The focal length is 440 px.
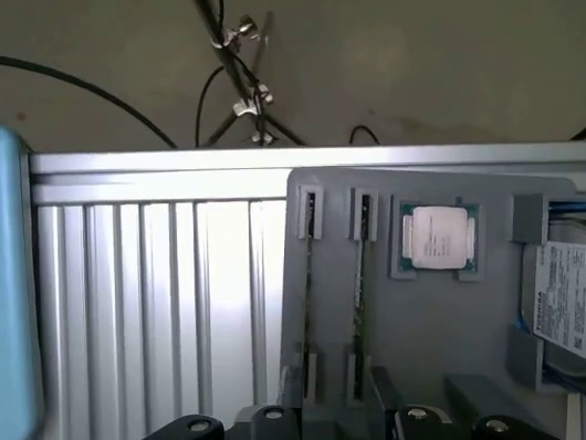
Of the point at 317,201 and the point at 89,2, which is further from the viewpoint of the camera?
the point at 89,2

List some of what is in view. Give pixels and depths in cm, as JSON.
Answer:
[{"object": "ram", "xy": [358, 290], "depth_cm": 29.6}, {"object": "grey tray", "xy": [446, 335], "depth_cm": 30.7}, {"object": "CPU", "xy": [437, 237], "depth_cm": 29.3}, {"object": "drive", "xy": [585, 302], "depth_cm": 23.4}]

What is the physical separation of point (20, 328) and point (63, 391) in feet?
0.209

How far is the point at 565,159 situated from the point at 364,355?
20.6 centimetres

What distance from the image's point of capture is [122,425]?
0.314 metres

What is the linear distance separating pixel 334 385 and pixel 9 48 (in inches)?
51.22

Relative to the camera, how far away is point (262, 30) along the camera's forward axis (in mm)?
1160

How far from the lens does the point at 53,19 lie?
3.817 feet

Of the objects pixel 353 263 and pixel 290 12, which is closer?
pixel 353 263

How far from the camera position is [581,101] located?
1165 mm

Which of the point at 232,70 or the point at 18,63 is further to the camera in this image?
the point at 232,70

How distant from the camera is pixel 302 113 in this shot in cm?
115.7

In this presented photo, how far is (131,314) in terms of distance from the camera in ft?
1.034

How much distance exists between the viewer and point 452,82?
3.821 feet

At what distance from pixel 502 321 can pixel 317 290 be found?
13.4cm

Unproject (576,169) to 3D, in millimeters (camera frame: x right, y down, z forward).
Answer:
(211, -37, 316)

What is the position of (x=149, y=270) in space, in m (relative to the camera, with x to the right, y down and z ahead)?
(-0.103, 0.036, 0.316)

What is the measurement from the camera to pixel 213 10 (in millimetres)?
407
